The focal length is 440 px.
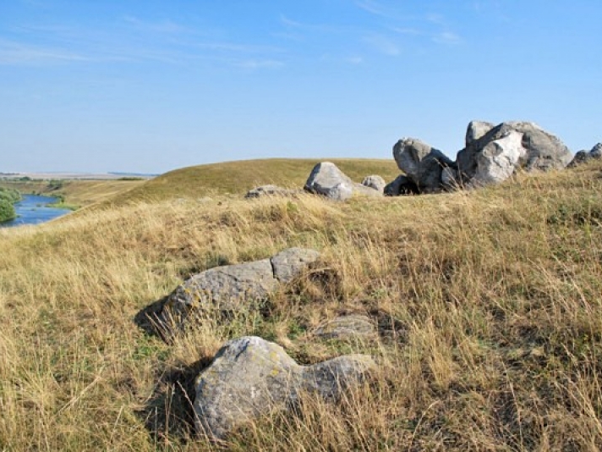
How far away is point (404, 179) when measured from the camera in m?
19.0

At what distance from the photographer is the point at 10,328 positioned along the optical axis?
6.05 meters

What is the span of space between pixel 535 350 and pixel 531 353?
0.13 ft

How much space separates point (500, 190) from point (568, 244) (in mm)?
5058

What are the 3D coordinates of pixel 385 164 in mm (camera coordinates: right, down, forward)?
(10467, -7553, 54115)

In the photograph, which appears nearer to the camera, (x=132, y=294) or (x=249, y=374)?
(x=249, y=374)

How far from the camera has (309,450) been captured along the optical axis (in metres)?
3.24

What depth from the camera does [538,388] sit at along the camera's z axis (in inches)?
133

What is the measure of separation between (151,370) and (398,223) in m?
5.07

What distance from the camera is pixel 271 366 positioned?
4050 millimetres

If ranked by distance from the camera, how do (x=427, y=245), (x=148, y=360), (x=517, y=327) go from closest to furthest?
(x=517, y=327)
(x=148, y=360)
(x=427, y=245)

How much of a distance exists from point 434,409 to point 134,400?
9.34 ft

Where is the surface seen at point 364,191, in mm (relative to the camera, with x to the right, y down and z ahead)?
(2195, -1178, 15106)

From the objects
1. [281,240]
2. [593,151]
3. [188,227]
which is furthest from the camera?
[593,151]

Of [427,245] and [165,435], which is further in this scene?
[427,245]

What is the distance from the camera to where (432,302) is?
5073mm

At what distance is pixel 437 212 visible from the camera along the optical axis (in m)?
8.47

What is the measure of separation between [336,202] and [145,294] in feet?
22.9

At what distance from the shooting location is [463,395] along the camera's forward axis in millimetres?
3419

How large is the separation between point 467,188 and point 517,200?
6.58 meters

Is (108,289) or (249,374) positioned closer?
(249,374)

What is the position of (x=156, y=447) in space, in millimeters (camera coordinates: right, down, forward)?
(-1216, 1864, 3699)

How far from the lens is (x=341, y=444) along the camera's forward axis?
317cm
